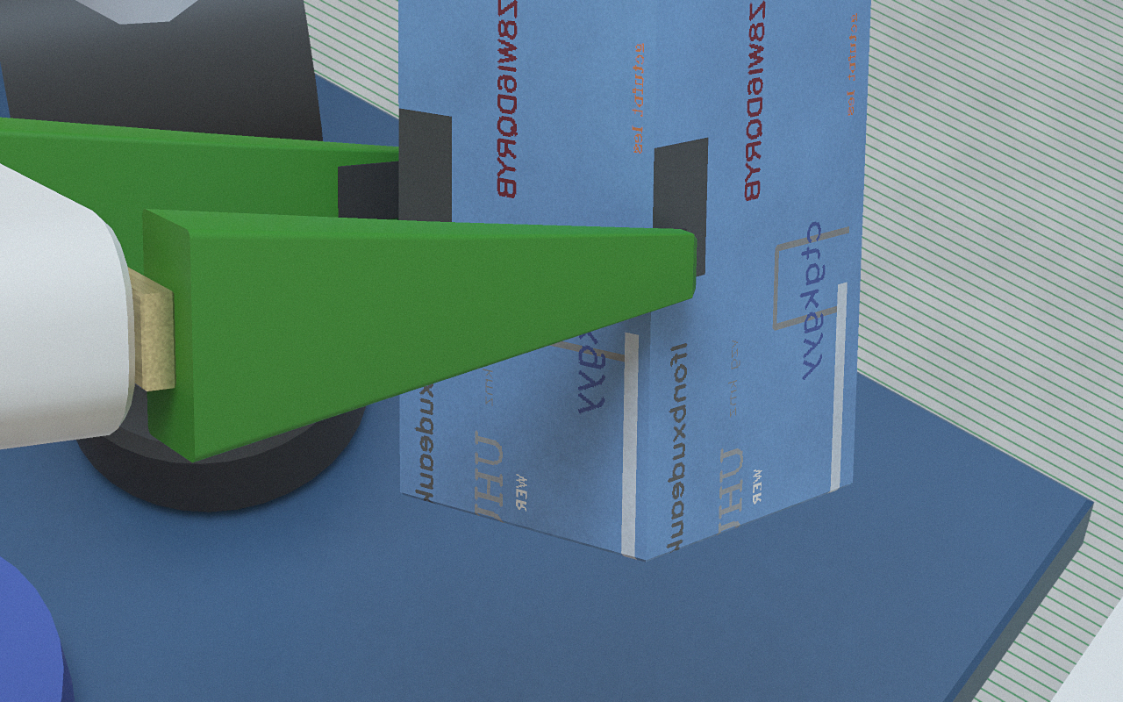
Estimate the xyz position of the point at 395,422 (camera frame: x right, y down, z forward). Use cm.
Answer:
(-5.4, 2.3, 89.5)

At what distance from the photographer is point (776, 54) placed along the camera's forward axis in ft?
1.792

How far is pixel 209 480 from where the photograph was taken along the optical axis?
0.856 meters

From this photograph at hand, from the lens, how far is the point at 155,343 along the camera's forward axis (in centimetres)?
46.4

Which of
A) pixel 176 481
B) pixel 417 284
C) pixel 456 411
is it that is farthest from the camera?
pixel 176 481

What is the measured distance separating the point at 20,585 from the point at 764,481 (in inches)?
13.20

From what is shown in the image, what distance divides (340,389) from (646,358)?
76mm

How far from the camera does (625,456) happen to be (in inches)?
21.27

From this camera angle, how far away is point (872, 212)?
213.5 cm

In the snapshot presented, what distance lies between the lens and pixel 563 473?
552mm

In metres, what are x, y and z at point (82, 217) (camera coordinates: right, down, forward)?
(-0.081, -0.023, 0.468)

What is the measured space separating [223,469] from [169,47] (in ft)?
0.545

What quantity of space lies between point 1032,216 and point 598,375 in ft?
5.361

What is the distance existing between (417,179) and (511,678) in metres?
0.307

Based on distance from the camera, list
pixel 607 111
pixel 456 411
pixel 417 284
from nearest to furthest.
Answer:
pixel 417 284 < pixel 607 111 < pixel 456 411

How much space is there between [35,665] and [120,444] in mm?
76

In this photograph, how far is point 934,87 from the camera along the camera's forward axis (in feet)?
7.252

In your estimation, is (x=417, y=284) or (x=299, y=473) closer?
(x=417, y=284)

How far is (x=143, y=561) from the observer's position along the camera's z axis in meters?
0.864

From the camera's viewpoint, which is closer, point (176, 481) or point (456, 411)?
point (456, 411)

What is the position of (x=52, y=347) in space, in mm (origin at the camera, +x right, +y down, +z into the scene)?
(-84, -1, 457)

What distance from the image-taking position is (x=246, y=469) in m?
0.855
